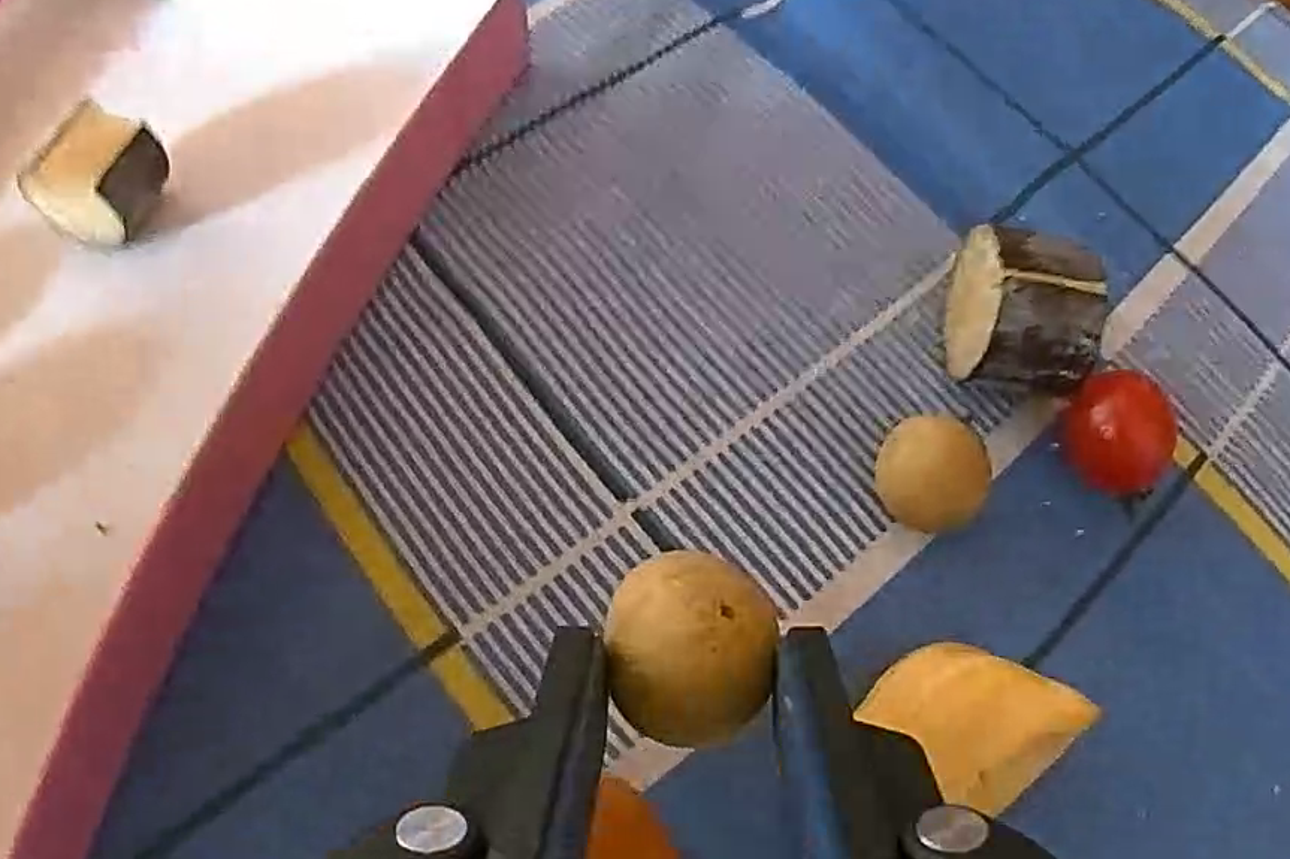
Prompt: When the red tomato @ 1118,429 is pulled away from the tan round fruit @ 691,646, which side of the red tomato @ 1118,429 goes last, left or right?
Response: Left

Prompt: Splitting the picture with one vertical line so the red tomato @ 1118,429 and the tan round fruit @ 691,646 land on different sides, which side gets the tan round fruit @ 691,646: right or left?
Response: Left

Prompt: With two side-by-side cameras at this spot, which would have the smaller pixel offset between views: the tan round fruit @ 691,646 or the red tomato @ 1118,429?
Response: The red tomato

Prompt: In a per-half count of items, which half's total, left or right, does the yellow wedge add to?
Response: Right

